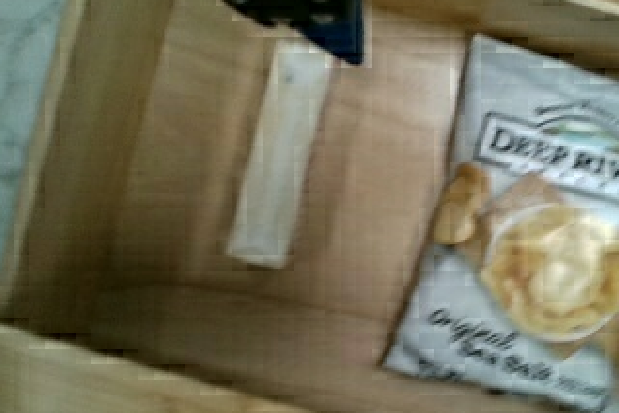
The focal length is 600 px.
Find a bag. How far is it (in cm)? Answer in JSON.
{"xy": [575, 152], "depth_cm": 31.2}
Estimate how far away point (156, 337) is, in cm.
34.6
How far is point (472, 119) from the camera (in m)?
0.321
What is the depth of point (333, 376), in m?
0.344
